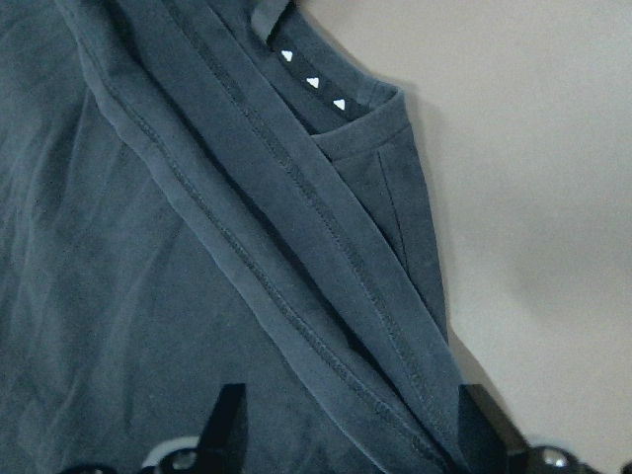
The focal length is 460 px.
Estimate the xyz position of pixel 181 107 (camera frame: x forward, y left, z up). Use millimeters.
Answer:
(287, 86, 81)

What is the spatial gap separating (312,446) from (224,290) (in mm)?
103

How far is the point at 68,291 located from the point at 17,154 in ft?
0.344

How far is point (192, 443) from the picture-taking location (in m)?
0.276

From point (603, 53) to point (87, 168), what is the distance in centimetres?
30.7

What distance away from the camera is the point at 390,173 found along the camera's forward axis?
0.247 metres

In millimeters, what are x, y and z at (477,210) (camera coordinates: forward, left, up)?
(234, -82, 13)

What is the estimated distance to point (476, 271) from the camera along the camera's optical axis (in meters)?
0.233

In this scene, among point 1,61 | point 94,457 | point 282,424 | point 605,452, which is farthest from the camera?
point 1,61

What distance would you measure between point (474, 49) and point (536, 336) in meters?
0.148

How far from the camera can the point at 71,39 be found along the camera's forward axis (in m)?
0.315

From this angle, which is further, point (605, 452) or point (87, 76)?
point (87, 76)

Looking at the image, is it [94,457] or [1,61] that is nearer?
[94,457]

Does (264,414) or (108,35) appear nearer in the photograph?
(264,414)

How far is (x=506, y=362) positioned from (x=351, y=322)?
80mm

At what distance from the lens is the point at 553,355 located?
219 mm

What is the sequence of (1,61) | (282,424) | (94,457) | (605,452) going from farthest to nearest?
(1,61)
(94,457)
(282,424)
(605,452)

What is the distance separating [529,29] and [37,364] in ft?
1.186

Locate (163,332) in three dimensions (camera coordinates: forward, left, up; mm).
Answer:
(286, 96, -61)

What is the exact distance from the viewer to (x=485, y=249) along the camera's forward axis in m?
0.232

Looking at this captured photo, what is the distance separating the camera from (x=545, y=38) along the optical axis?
0.737 feet

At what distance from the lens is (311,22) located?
266 millimetres

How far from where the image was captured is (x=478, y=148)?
0.234m
